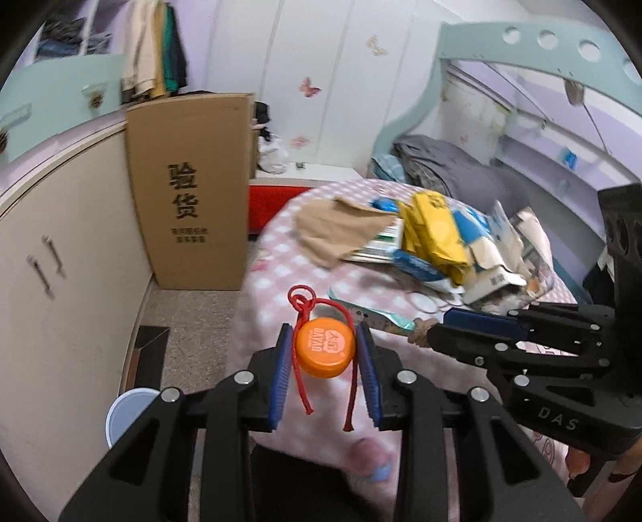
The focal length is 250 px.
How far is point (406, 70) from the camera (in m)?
1.109
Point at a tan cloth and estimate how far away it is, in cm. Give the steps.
Position in the image: (333, 229)
Edges: (326, 200), (360, 248)
Size in the image = √((360 − 326)² + (248 − 200)²) = 59 px
Real size ≈ 5.8 cm
Distance from the camera = focal length × real size ÷ size in the image = 250 × 5.8 ÷ 59 = 24.6 cm
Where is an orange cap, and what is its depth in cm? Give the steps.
Position in the image: (324, 345)
Edges: (325, 317), (325, 378)
Size in the image = 378 − 317 = 61 px
Real size ≈ 2.9 cm
Distance from the camera = focal length × real size ÷ size in the image = 250 × 2.9 ÷ 61 = 11.9 cm
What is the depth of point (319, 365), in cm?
10.3
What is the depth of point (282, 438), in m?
0.136
